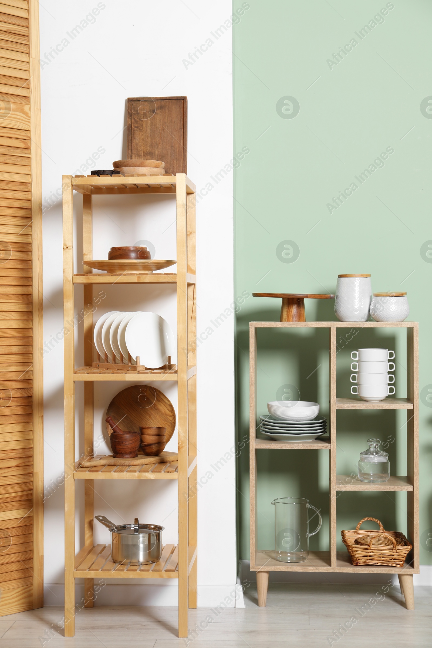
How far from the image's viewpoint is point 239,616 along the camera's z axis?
221 cm

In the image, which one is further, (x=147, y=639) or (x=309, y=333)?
(x=309, y=333)

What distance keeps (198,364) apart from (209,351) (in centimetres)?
7

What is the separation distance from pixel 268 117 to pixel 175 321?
102 cm

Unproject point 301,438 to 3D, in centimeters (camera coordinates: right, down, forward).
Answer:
(34, 46, 227)

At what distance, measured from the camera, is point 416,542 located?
220 centimetres

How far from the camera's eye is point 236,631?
210 cm

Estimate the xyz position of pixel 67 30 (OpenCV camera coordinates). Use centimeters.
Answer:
(-62, -122, 235)

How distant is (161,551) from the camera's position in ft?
7.02

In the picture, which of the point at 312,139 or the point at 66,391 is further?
the point at 312,139

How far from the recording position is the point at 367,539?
2.25m

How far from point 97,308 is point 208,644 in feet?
4.41

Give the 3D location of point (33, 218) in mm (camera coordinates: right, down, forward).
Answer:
(-749, -432, 2320)

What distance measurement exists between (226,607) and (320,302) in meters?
1.34

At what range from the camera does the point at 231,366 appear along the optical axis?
2340mm

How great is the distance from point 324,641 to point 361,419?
91cm

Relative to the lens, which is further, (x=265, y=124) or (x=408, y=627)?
(x=265, y=124)

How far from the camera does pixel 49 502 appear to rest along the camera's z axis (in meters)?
2.35

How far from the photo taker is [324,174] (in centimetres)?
254

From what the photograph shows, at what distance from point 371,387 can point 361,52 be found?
4.86 feet

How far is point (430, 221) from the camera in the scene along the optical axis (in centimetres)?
251
